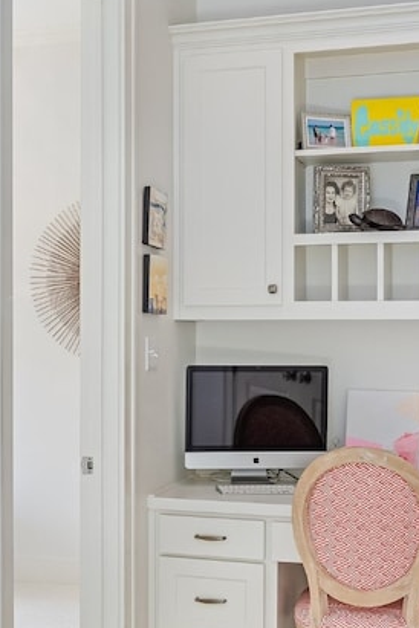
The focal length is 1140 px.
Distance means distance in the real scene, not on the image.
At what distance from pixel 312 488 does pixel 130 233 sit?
36.2 inches

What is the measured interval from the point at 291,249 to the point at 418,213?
432mm

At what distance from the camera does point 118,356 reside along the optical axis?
3.36 metres

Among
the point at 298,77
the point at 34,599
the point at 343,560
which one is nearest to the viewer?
the point at 343,560

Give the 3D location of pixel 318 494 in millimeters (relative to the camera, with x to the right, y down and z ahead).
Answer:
(312, 519, 3307)

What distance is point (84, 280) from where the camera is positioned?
11.1 ft

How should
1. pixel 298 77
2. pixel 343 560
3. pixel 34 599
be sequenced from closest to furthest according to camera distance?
pixel 343 560
pixel 298 77
pixel 34 599

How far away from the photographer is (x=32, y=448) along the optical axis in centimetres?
576

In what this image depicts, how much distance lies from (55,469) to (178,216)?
2.22 m

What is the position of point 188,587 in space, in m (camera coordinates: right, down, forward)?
(-0.07, 0.86, 3.57)

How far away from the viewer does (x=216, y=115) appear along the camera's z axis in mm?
3900

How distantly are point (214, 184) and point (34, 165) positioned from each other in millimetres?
2093

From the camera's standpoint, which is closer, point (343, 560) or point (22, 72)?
point (343, 560)

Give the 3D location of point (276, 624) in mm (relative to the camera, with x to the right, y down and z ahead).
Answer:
(202, 949, 3498)

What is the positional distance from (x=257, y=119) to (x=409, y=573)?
1.56 metres

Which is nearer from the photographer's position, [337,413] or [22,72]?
[337,413]

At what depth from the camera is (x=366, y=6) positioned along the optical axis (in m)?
4.00

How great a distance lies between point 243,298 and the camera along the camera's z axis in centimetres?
387

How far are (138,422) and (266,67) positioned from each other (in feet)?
4.21

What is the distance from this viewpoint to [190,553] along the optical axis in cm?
357

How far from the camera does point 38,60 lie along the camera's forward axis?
5734 millimetres

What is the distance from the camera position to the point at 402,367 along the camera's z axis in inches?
160

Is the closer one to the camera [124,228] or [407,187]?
[124,228]
